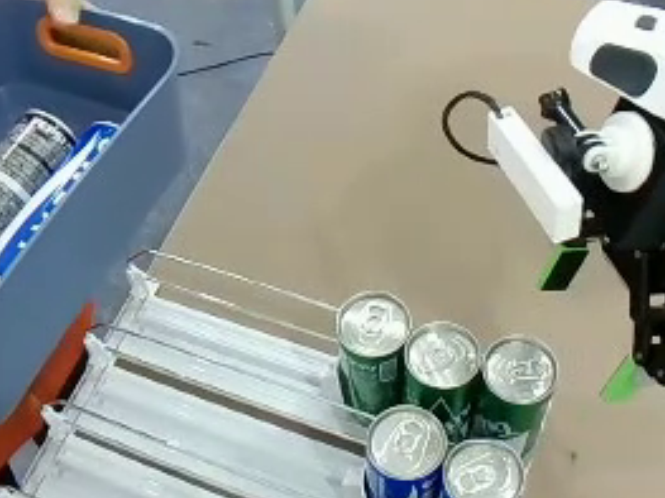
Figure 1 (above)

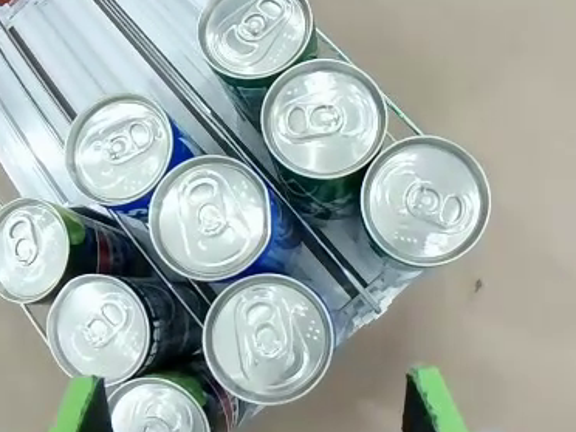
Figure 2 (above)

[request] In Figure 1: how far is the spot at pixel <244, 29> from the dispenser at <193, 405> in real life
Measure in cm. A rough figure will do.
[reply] 180 cm
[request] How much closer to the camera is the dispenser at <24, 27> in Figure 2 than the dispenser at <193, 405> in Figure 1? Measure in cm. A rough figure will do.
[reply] 33 cm
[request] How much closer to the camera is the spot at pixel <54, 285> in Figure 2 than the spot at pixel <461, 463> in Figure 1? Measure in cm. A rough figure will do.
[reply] 31 cm
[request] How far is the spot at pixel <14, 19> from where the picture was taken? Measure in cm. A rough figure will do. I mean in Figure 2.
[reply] 40 cm
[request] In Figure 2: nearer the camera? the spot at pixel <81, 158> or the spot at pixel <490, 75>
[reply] The spot at pixel <81, 158>
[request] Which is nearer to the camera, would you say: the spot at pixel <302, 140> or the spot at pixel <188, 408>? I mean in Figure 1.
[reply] The spot at pixel <188, 408>
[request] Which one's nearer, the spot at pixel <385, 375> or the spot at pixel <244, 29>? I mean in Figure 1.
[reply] The spot at pixel <385, 375>
